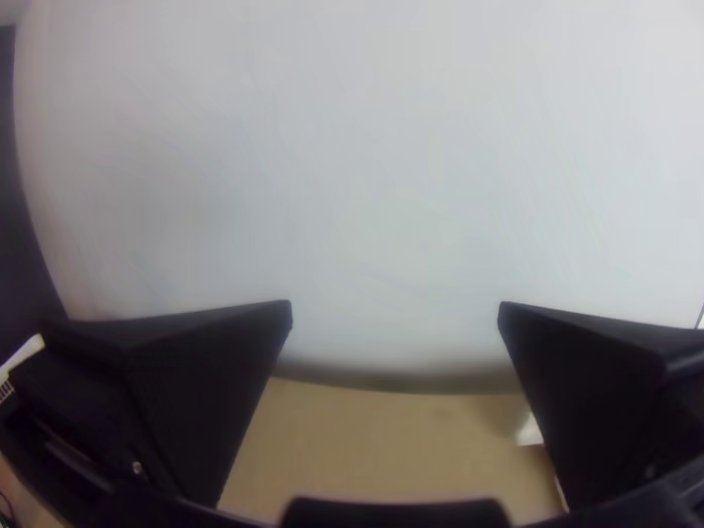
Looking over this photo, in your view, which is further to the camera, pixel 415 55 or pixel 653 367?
pixel 415 55

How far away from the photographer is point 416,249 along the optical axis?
0.548 m

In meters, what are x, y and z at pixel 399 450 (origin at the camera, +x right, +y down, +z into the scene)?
(0.061, 0.282, 0.446)

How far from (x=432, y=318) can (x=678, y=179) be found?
52.6 cm

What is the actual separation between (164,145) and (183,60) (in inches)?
7.00

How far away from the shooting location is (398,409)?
0.520 metres

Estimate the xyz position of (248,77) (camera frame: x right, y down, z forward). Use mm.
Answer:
(-181, -298, 475)

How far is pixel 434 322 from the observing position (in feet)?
1.994

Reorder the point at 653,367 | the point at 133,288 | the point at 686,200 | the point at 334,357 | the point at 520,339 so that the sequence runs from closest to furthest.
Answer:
the point at 653,367 < the point at 520,339 < the point at 686,200 < the point at 334,357 < the point at 133,288

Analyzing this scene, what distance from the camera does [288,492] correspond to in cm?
39.6

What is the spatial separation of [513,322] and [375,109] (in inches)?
17.12

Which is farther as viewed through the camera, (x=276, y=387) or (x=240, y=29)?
(x=276, y=387)

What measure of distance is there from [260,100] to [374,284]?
374mm

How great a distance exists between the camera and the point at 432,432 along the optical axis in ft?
1.524

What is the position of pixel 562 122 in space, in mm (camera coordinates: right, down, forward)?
(302, -201, 385)

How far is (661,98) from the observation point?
0.304 meters

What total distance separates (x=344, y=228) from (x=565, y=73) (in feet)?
1.414

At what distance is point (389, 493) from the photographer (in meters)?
0.382

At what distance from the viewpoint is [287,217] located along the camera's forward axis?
22.94 inches

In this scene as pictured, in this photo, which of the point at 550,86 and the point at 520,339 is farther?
the point at 550,86

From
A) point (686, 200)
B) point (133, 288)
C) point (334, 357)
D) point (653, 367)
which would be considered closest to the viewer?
point (653, 367)

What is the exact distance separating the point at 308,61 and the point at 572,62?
398mm

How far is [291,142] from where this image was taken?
51.3 cm
